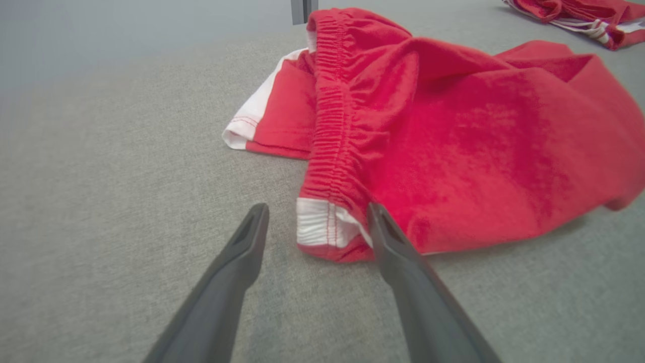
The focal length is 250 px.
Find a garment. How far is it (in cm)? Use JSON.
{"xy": [489, 142], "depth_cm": 12.3}
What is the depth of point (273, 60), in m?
0.239
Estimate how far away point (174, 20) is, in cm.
48.6
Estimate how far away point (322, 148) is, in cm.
10.4
